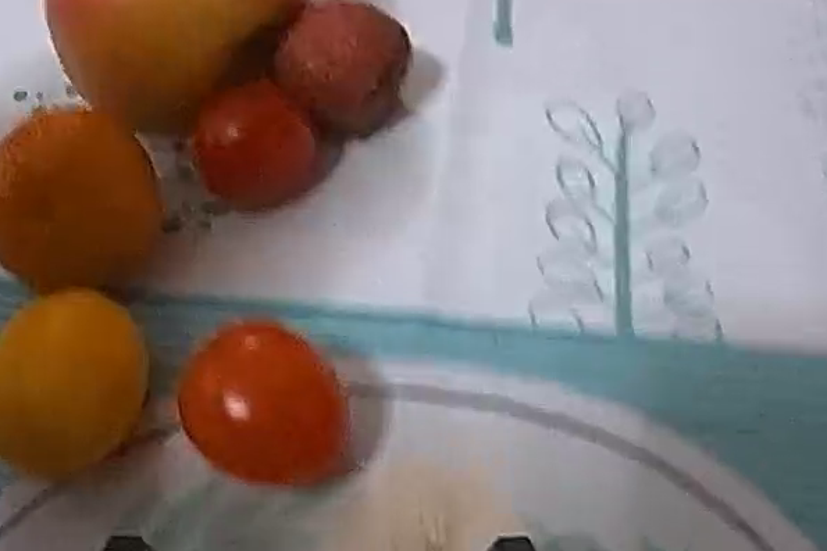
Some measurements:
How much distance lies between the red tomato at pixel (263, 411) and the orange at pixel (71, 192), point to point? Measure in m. 0.062 m
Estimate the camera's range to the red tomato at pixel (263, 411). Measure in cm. 14.0 cm
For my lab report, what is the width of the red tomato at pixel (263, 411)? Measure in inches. 1.1 in
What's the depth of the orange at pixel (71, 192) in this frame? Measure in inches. 6.4 in
